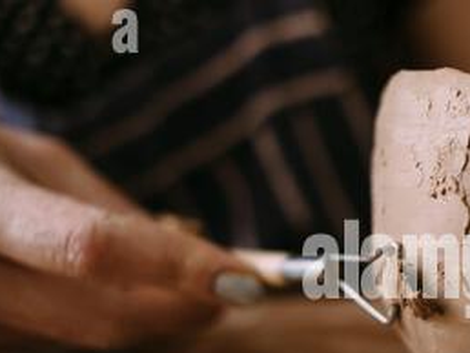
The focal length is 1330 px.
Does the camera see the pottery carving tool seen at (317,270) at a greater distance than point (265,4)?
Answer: No
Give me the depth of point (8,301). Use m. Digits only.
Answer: 0.405
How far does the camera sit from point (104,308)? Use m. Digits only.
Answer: 0.410
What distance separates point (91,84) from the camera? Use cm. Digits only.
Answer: 50.2
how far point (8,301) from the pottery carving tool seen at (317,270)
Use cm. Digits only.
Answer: 10.1
